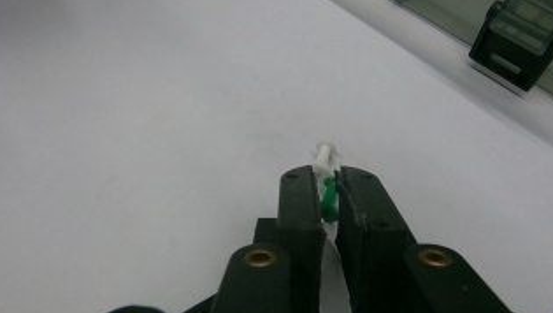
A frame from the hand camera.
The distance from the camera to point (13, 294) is 0.112 m.
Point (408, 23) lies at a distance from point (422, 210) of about 0.094 m.
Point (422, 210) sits 0.119 m from the camera.
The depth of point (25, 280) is 0.114 m.
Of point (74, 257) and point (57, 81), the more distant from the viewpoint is point (57, 81).
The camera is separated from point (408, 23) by 0.171 m.
